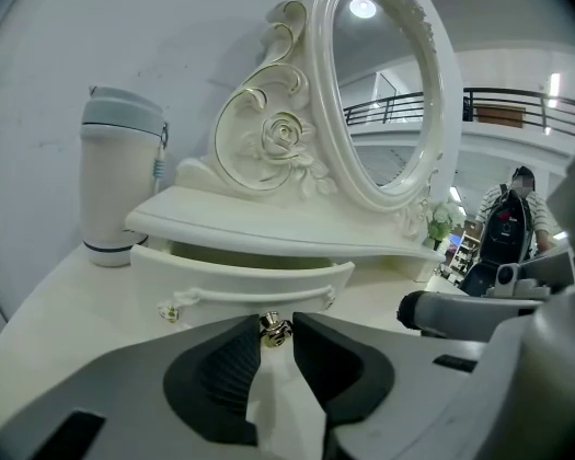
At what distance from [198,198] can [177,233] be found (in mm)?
86

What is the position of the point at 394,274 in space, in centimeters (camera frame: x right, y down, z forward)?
(28.7, 11.8, 39.2)

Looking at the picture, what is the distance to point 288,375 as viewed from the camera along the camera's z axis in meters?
0.12

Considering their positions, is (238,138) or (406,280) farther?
(406,280)

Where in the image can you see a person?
(541, 216)

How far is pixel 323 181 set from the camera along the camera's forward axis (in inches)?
10.81

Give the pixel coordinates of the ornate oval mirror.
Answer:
[378, 93]

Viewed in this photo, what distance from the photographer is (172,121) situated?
0.18m

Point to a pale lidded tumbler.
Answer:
(122, 174)

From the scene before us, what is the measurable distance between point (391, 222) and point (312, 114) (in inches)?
13.88

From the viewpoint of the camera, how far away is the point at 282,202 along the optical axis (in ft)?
0.84

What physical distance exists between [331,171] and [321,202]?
56mm

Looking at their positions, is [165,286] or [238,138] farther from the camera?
[238,138]

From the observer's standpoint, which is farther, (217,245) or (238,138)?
(238,138)

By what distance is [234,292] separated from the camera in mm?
94

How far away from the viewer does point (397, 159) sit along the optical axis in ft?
10.62

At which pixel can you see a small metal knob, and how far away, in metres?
[275, 329], 0.098 metres

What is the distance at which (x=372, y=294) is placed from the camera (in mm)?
271

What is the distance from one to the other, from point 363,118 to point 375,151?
119.4 centimetres

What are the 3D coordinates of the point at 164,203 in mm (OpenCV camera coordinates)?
(-94, -21, 107)

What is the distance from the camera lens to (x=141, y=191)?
0.447ft
